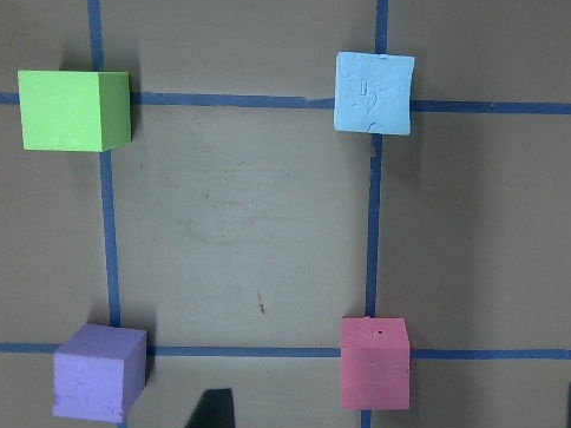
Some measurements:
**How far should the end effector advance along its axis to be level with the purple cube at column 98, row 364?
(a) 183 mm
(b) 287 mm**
b

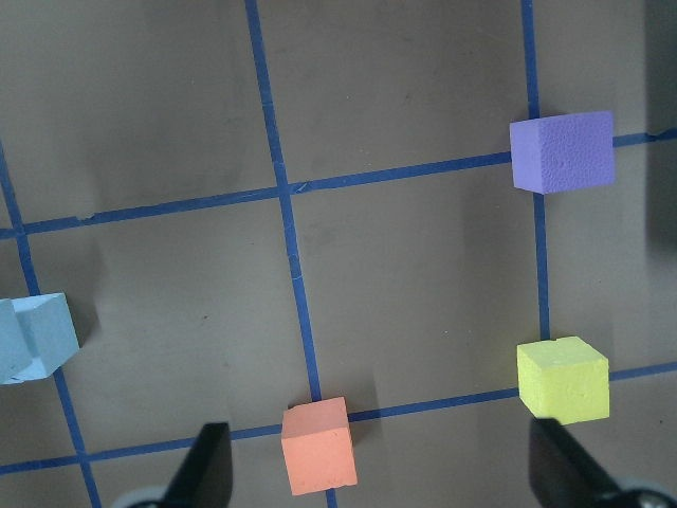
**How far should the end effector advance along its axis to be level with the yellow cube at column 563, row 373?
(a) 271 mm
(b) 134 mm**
a

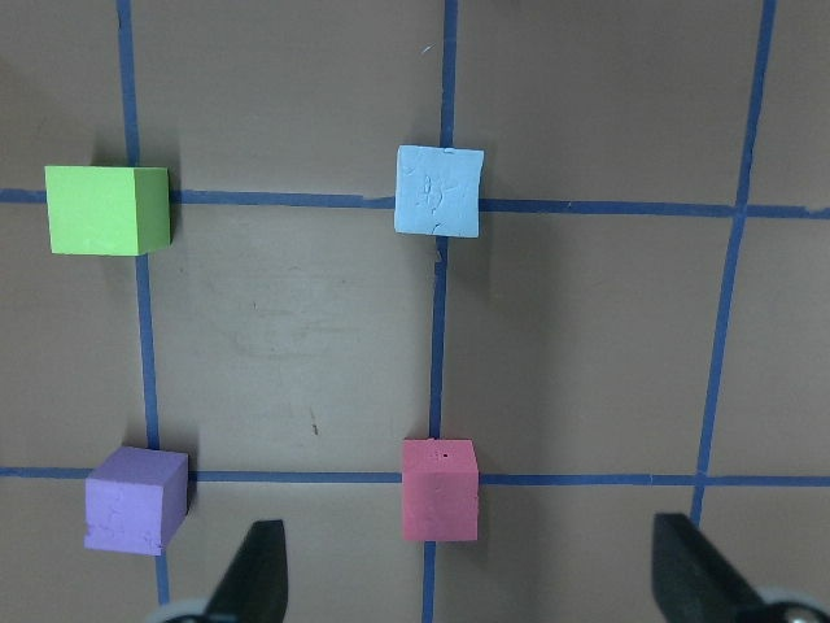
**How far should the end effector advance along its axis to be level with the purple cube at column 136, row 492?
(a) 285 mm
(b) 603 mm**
a

